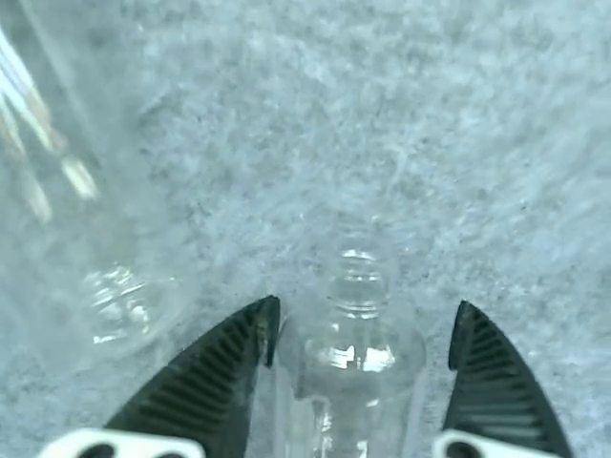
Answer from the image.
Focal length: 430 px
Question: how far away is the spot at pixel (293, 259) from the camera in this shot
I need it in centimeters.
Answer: 12.8 cm

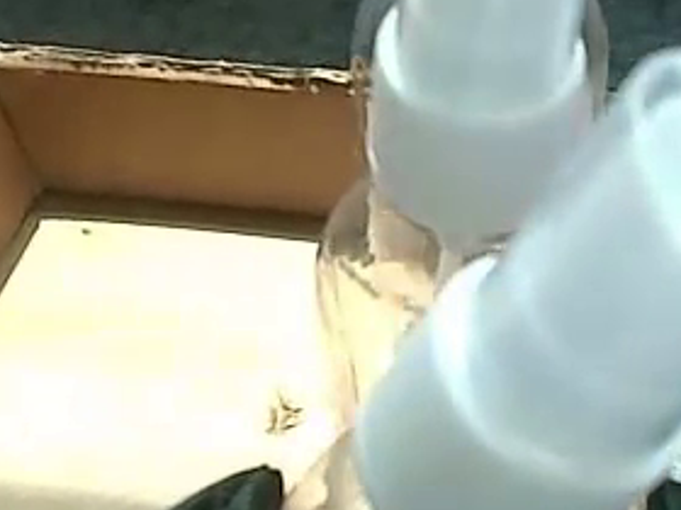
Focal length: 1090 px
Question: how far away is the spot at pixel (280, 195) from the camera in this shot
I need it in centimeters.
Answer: 26.6 cm

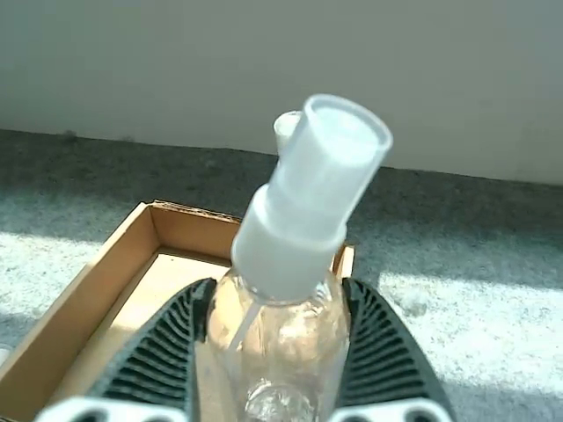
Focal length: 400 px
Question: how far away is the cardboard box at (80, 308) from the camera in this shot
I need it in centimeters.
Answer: 23.0 cm

